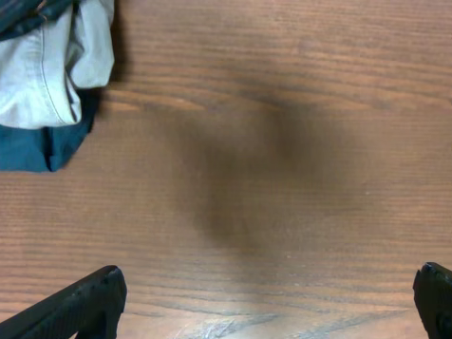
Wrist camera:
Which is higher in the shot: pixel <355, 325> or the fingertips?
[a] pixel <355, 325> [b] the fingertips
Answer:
b
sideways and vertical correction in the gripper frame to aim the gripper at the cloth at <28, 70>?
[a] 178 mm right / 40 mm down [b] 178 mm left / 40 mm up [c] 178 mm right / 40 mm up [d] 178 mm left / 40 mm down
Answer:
b
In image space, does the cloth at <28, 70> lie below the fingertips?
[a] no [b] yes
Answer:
a
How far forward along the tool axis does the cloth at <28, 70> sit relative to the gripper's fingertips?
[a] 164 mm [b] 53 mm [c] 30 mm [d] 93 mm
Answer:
a
